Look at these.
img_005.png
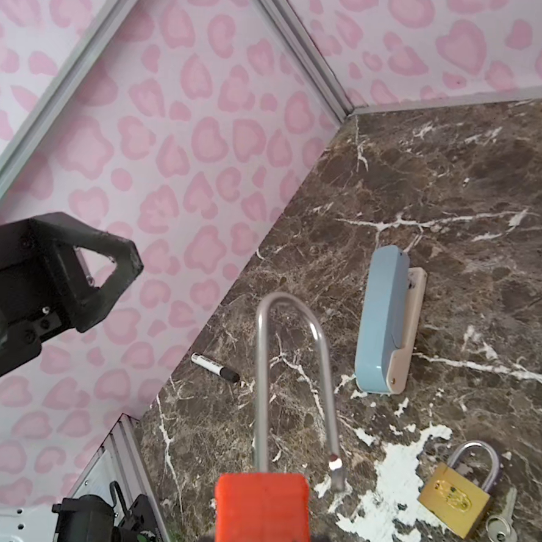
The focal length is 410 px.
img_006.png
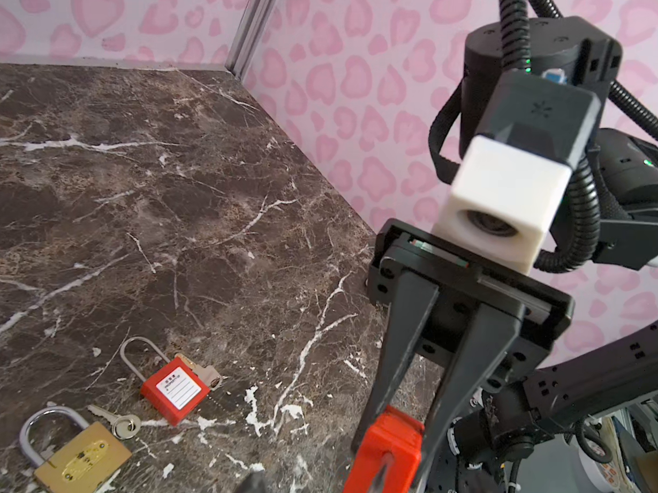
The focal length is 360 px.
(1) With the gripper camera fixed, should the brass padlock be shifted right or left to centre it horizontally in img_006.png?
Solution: Right.
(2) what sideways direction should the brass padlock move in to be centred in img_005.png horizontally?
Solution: Left.
